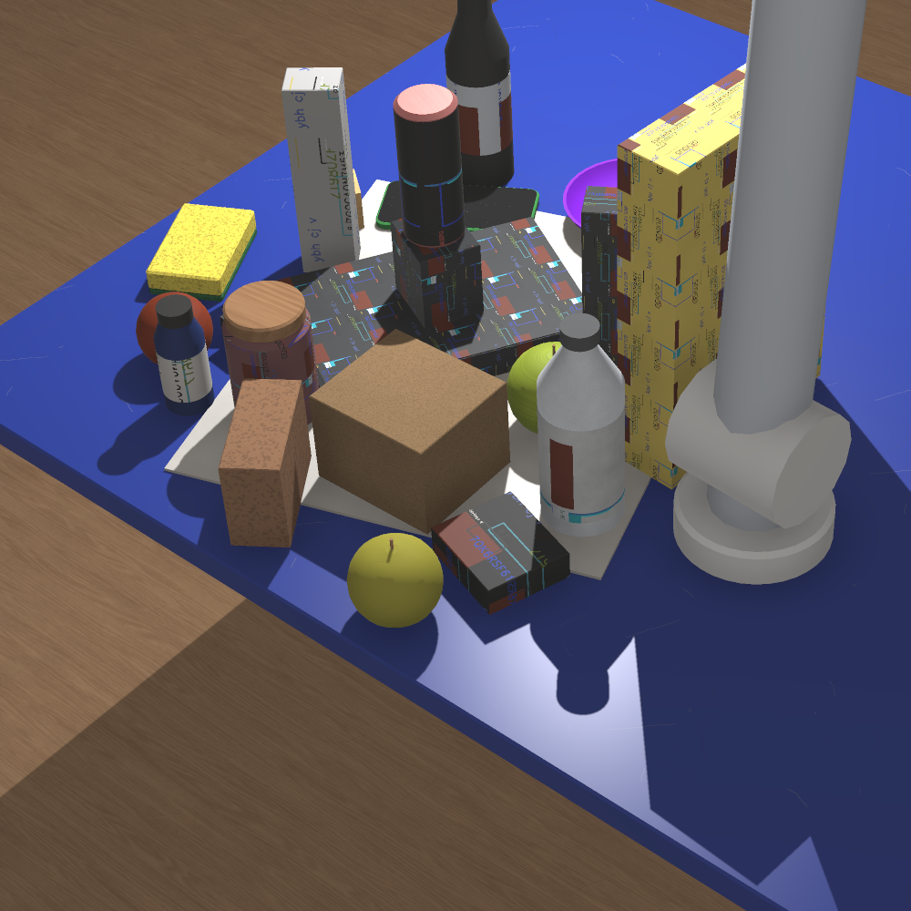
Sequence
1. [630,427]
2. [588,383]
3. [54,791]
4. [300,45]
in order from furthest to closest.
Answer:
1. [300,45]
2. [54,791]
3. [630,427]
4. [588,383]

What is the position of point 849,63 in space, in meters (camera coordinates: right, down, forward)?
(0.258, -0.257, 1.417)

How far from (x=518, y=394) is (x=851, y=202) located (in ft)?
1.49

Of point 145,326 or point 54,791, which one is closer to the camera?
point 145,326

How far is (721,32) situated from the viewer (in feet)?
7.42

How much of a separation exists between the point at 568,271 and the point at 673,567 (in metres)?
0.39

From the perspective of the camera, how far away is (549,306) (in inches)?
74.20

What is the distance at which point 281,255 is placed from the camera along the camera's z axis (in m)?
2.01

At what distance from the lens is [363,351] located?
185.2 cm

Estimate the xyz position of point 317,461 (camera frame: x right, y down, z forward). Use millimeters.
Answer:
(-113, 5, 1769)

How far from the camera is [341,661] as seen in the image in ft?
8.70

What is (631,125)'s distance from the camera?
2143 mm

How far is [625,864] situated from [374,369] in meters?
0.88

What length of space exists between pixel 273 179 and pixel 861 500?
69.5cm

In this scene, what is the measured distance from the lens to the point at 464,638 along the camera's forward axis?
1641mm

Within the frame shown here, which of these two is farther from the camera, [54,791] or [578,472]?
[54,791]

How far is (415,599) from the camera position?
63.53 inches
